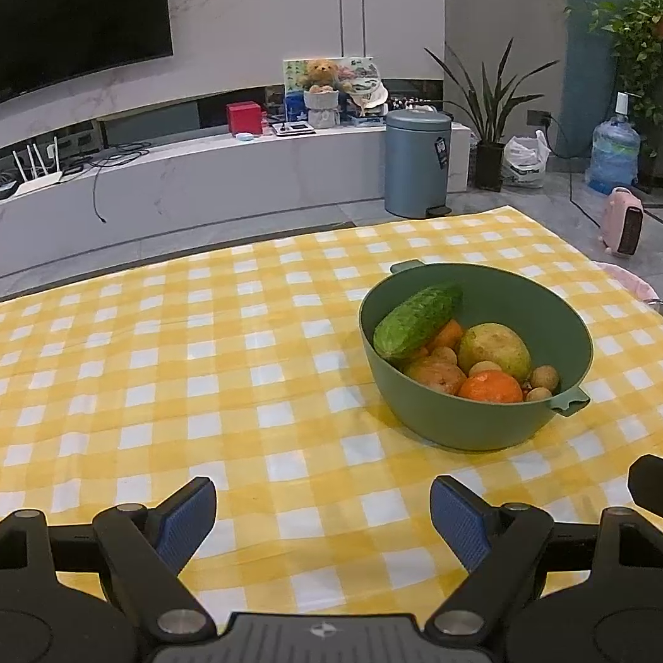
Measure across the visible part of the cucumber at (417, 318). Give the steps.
Actual size ~ 3.5 cm
Edge pixels: (403, 302), (432, 336)
Size in pixels = sqrt((432 - 403)**2 + (336 - 302)**2) = 45 px
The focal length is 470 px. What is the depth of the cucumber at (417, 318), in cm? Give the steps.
Distance = focal length * actual size / size in pixels = 470 * 3.5 / 45 = 36.6 cm
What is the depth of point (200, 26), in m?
1.433
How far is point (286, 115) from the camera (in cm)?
178.5
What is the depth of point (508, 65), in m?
1.839
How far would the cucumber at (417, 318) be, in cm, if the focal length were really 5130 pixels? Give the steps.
Distance = focal length * actual size / size in pixels = 5130 * 3.5 / 45 = 399.0 cm
